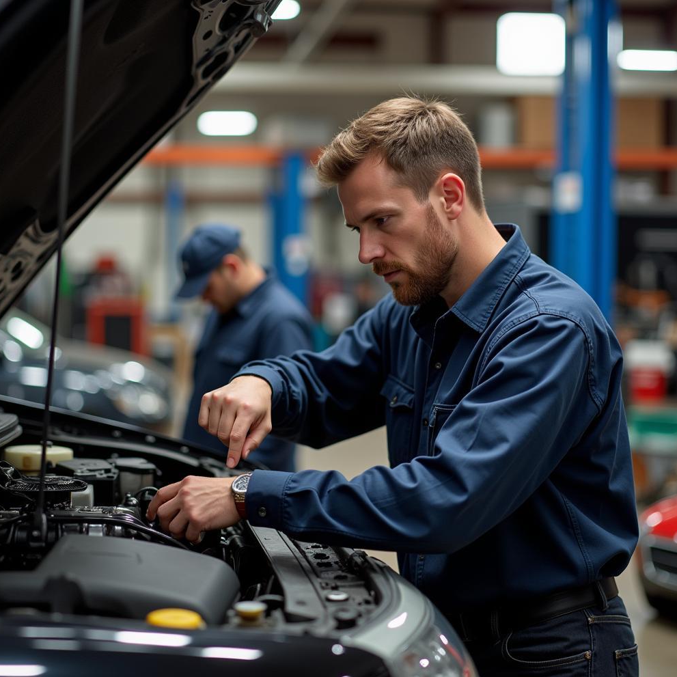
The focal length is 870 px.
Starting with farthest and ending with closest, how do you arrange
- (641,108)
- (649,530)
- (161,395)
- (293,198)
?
(641,108) > (293,198) > (161,395) > (649,530)

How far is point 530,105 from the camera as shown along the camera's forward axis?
12.4 metres

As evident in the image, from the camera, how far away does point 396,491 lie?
1274mm

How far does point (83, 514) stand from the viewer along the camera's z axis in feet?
4.80

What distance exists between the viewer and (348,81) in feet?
35.1

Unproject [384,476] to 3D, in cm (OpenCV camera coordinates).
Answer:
(7, 20, 129)

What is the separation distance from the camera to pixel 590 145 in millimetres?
5407

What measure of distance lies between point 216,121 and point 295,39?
3.51 metres

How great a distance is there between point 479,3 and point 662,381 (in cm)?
872

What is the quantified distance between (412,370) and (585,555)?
1.67ft

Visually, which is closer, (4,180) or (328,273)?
(4,180)

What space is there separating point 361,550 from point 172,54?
3.34 feet

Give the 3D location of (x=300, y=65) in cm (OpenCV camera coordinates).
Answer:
(-47, -333, 1067)

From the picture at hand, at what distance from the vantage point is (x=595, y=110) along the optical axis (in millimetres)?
5395

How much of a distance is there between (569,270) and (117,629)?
4887 mm

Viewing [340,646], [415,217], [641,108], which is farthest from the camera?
[641,108]

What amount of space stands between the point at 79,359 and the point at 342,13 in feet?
31.3

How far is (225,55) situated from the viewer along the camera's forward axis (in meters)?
1.80

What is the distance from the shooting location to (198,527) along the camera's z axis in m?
1.38

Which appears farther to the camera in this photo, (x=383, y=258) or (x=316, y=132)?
(x=316, y=132)

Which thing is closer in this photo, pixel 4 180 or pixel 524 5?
pixel 4 180

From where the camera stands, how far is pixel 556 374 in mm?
1312

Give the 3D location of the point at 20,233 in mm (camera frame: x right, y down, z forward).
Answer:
(-675, -223, 1854)
